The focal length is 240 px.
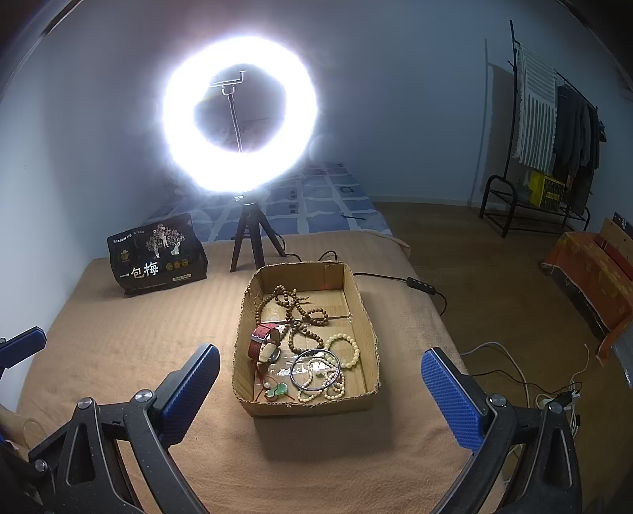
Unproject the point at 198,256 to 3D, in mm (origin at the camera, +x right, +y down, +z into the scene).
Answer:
(-262, -39, 484)

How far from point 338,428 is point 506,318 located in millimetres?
954

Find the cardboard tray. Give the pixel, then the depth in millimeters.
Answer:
[243, 316], 349 millimeters

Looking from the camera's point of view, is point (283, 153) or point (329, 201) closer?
point (283, 153)

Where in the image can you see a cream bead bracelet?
(348, 350)

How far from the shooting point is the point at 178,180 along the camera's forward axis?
104.1 cm

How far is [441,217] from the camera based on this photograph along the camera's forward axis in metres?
1.592

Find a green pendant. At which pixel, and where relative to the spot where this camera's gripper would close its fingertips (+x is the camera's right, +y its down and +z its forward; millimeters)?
(278, 392), offset (-55, 122, 166)

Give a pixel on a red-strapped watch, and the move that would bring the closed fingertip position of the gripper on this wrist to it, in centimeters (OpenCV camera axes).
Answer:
[264,342], offset (-7.4, 5.5, 18.4)

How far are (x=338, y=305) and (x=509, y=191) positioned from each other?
2040mm

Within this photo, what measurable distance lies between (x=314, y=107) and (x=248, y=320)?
347 millimetres

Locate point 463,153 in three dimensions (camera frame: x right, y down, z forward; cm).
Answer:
(116.0, -96.9, 151.7)

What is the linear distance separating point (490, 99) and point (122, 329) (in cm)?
248.3

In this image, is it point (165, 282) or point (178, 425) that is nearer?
point (178, 425)

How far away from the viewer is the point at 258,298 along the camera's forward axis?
430 millimetres

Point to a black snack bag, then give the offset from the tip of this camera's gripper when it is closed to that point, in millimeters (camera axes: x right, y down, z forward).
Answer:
(154, 257), offset (-369, -75, 328)

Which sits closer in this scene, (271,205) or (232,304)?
(232,304)

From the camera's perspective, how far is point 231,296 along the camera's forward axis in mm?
469

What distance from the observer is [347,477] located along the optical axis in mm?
209

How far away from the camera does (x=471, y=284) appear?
1002 mm

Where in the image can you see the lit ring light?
(237, 115)

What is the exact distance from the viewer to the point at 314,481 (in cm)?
20.6

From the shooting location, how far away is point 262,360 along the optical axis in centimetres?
32.5
